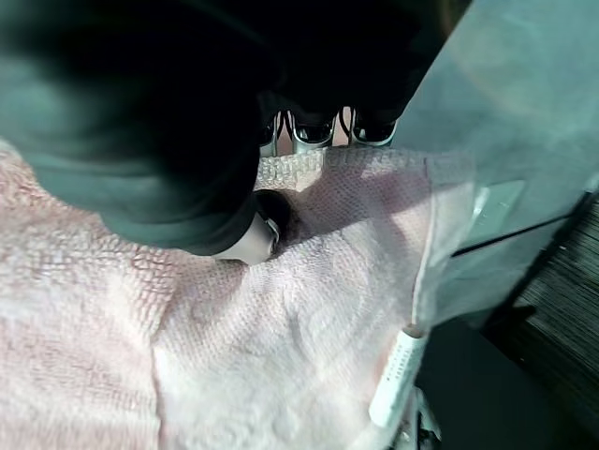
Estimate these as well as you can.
**Question:** From where this photo was taken, how far away is the spot at (58,369), in cm?
**Answer:** 10

**Question:** Can you tell me which is farther away, the spot at (434,52) or the spot at (372,368)?
**Answer:** spot at (372,368)

**Question:** Distance between the spot at (86,131) and the spot at (58,369) please
I need it in cm.
**Answer:** 10

**Question:** Distance, the spot at (232,237) to the spot at (412,87), in cm?
**Answer:** 8

**Question:** I'd like to know the distance between the spot at (154,172) and the spot at (434,52). I need it in cm.
**Answer:** 8

**Question:** The spot at (232,237): less than 7 cm from camera?
**Answer:** No

**Question:** Checking: how far is the spot at (154,172) from my camera right now, in cm?
**Answer:** 6

**Question:** ok so the spot at (412,87) and the spot at (86,131), which one is further away from the camera in this shot
**Answer:** spot at (412,87)

